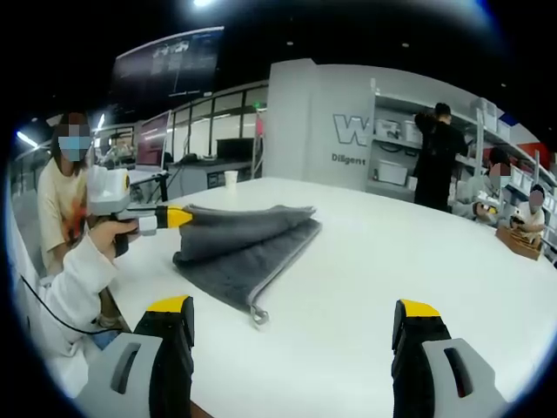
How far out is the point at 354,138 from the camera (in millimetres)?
2452

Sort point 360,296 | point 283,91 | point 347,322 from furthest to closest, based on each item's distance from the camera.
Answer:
point 283,91, point 360,296, point 347,322

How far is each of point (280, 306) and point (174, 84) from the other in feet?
2.668

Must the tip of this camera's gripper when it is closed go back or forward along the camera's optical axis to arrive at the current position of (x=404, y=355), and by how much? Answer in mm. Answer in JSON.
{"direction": "back", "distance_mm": 78}

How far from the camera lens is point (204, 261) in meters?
0.302

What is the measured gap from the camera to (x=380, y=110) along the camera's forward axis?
6.907ft

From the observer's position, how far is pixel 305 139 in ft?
8.727

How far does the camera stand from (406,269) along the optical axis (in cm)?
33.2

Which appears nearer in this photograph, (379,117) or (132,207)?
(132,207)

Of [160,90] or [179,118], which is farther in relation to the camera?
[179,118]

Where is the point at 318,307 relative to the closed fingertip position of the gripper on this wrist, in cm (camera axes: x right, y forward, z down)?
(3.2, 11.6, 7.7)

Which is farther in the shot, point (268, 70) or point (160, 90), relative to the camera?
point (268, 70)

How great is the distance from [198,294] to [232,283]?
5.9 cm

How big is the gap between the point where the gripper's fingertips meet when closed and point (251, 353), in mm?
119

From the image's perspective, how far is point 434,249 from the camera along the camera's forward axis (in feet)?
1.367

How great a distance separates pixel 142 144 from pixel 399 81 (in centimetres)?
319.7

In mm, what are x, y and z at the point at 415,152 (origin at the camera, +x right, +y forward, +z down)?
(1837, 2106, -929)

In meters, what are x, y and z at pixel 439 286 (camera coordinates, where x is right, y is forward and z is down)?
(0.310, 0.264, 0.145)

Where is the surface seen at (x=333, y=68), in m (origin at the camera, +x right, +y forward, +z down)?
(0.711, 2.174, -2.369)

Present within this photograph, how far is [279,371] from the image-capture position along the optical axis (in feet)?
0.476

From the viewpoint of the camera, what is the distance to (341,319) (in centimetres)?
22.1

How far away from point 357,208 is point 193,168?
6.977 ft

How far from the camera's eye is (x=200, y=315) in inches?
8.01

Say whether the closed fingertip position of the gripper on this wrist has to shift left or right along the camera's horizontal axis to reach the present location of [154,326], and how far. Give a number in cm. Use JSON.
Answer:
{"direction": "left", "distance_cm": 7.7}

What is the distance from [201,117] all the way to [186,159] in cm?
246.2

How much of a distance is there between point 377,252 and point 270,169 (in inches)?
108.53

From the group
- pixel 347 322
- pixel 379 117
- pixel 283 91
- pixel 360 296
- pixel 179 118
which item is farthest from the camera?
pixel 179 118
